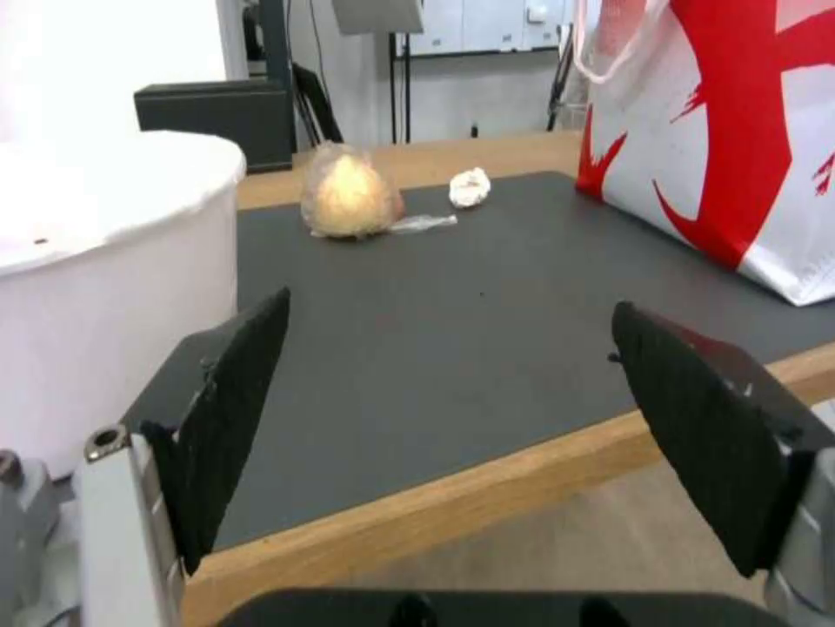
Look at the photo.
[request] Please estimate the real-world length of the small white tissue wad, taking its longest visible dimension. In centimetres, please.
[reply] ~5.2 cm
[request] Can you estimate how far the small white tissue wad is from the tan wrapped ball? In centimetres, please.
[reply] ~16.5 cm
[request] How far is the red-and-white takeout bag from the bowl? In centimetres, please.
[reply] ~41.1 cm
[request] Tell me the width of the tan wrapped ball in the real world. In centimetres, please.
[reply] ~9.9 cm
